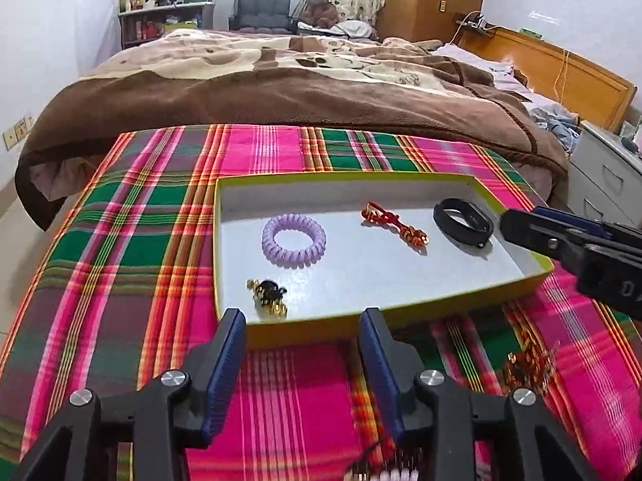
Ignore everything else; how wide is the purple coil?
5.1 centimetres.
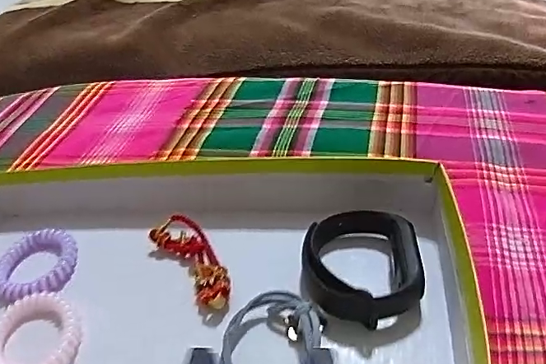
Ignore everything else; how wide is the black wristband?
5.2 centimetres.
